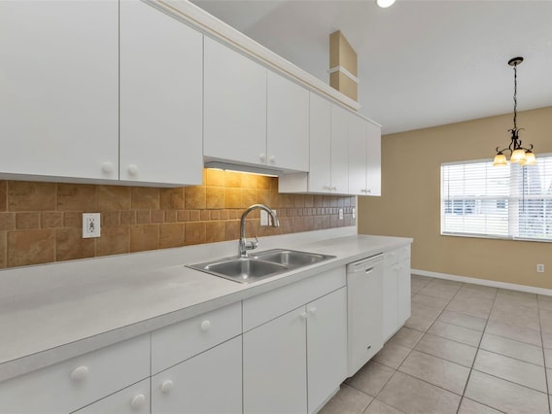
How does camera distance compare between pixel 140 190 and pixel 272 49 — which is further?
pixel 272 49

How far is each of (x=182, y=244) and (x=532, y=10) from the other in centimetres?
314

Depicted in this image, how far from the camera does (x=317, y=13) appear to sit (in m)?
2.13

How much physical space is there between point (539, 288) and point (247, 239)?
15.0 feet

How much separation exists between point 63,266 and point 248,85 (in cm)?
136

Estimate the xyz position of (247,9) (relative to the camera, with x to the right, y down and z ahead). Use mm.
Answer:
(-222, -1520, 2041)

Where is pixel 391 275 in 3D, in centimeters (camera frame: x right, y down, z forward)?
(106, 63, 247)

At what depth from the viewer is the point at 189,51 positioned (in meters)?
1.33

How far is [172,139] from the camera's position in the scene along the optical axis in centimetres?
127

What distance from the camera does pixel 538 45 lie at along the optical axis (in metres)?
2.50

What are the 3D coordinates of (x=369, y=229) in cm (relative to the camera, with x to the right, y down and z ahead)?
(199, 49, 569)

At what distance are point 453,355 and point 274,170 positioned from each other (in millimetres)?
2264

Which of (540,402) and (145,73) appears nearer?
(145,73)

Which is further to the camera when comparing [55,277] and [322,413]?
[322,413]

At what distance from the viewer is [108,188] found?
135 cm

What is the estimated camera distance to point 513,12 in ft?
6.92

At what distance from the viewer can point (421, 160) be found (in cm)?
499

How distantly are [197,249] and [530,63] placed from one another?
3.74m

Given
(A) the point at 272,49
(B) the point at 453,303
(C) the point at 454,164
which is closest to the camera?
(A) the point at 272,49

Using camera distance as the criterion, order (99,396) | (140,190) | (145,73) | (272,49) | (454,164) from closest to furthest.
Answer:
(99,396), (145,73), (140,190), (272,49), (454,164)

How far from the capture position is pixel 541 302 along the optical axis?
362 cm

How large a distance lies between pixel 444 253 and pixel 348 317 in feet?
12.4

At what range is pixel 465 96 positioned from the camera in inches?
141
